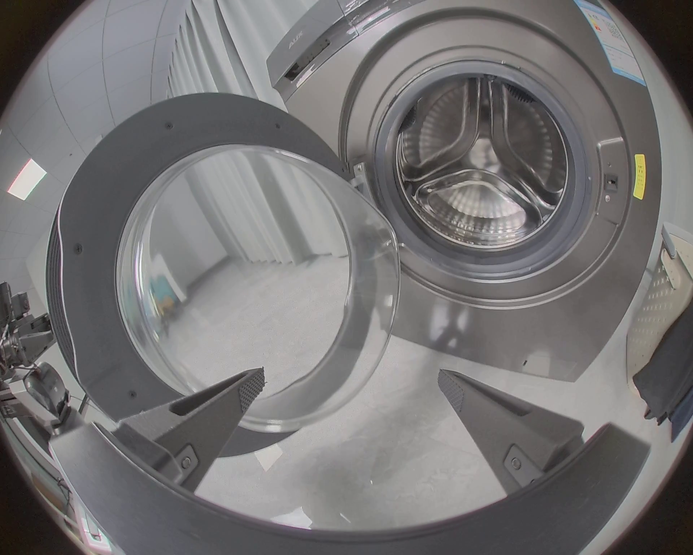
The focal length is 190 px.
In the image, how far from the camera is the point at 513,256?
235mm

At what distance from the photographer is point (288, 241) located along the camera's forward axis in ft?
4.302

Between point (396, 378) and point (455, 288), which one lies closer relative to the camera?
point (455, 288)

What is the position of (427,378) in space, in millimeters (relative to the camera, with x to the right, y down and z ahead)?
(224, 280, 459)

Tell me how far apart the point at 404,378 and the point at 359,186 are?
0.503m

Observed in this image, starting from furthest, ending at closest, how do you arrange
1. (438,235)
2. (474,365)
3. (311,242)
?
(311,242)
(474,365)
(438,235)

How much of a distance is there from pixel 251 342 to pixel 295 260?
0.662m

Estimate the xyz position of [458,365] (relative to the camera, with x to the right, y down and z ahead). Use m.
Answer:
(0.310, 0.245, 0.445)

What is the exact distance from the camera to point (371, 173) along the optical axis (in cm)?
28.1

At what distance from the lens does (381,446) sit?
0.354 m

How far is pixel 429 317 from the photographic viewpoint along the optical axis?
41.0cm

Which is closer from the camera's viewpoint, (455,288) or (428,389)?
(455,288)

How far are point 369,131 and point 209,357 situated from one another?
1259 millimetres

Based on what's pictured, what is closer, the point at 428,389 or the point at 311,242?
the point at 428,389

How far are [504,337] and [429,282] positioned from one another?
0.662 feet

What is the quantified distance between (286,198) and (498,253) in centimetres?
131.9

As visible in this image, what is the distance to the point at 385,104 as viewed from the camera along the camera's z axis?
0.194m

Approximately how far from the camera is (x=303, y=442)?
0.416 m

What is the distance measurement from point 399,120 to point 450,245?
0.780ft

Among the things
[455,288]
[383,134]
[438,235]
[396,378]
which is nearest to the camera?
[383,134]

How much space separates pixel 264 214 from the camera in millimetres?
1263

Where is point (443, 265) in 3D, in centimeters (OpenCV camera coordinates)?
(16.8, -2.1, 30.5)

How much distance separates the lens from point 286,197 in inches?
48.98
